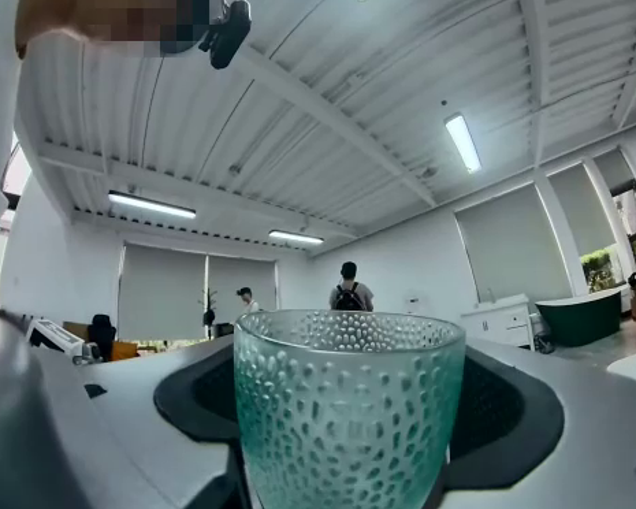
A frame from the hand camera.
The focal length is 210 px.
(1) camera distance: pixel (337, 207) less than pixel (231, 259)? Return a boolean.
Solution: True
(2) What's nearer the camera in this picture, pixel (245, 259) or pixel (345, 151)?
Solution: Pixel (345, 151).
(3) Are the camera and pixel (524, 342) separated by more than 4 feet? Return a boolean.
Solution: True
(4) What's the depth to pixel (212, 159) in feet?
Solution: 7 feet.
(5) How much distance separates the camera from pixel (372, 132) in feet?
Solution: 6 feet.
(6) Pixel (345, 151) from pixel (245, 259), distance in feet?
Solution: 12 feet.
